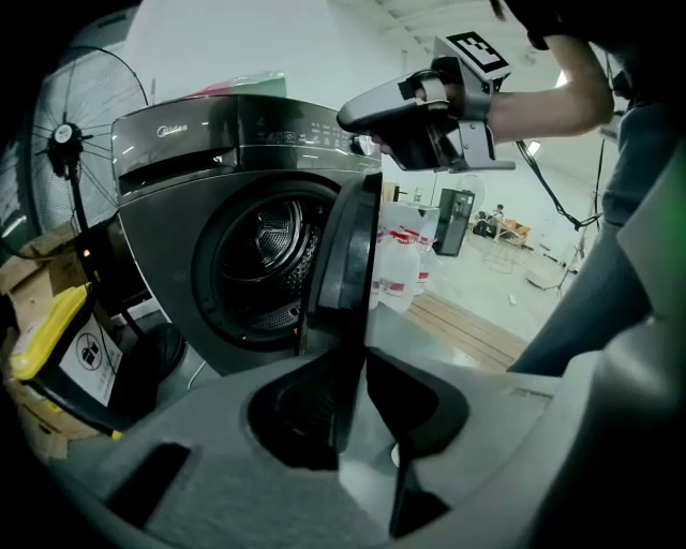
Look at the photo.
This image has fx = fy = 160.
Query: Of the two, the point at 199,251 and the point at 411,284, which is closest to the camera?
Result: the point at 199,251
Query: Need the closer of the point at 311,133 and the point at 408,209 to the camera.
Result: the point at 311,133
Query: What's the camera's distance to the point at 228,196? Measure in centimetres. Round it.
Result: 21 centimeters
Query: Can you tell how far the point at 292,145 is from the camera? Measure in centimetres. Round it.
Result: 24 centimeters
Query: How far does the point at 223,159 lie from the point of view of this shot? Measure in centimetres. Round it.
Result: 18 centimeters
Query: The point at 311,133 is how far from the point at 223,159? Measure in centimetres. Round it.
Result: 17 centimeters
